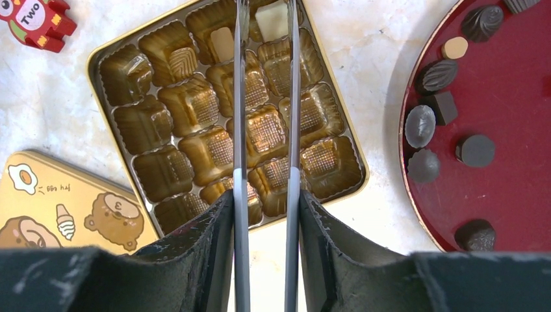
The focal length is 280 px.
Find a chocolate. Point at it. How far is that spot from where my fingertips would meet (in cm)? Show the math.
Where the fingertips would meet: at (268, 196), depth: about 14.9 cm
Chocolate: at (440, 102), depth: about 22.7 cm
Forward = object depth - fingertip depth = 22.7 - 14.9 = 7.8 cm
Right of the fingertips: about 13.9 cm
Down from the fingertips: about -6.6 cm
Total distance = sqrt(forward^2 + right^2 + down^2) = sqrt(7.8^2 + 13.9^2 + (-6.6)^2) = 17.3 cm
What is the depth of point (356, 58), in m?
0.257
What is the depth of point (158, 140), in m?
0.242
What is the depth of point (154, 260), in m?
0.062
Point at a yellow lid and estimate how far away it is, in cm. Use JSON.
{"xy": [64, 209], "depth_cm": 28.8}
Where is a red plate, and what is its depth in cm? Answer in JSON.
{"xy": [498, 193], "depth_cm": 25.6}
